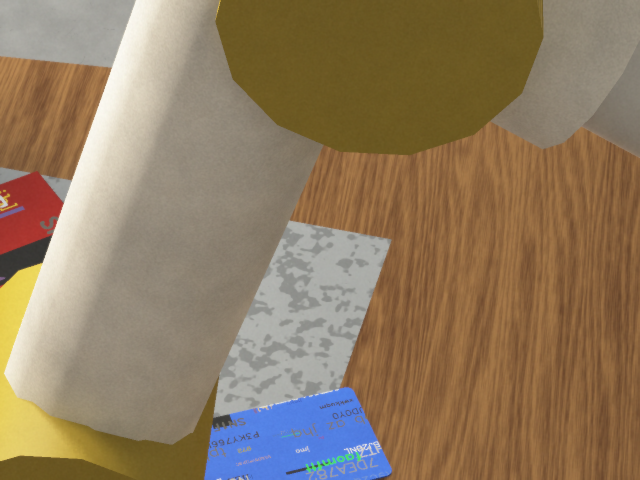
Query: From the card at pixel (297, 442), how far is the spot at pixel (472, 365)? Roughly is fine. Spell it out.
Result: Ninety-one millimetres
Query: Is it the card at pixel (297, 442) or the spot at pixel (210, 180) that's farther from the camera?
Result: The card at pixel (297, 442)
Query: distance from camera to the spot at pixel (472, 365)? Roughly is fine. Spell it out.
Result: Nine hundred fifty-seven millimetres
Query: Would you say the spot at pixel (368, 474) lies more than 530 millimetres from where the camera is?
Result: Yes
Query: whether the spot at pixel (382, 130) is farther from the viewer than the spot at pixel (60, 199)
Result: No
Query: Find the distance between the spot at pixel (585, 135) and the camera. Roughly is fine. Spell it out.
Result: One thousand eighty millimetres
Query: 1000 millimetres: is the spot at pixel (361, 3) farther than that from the camera?
Result: No
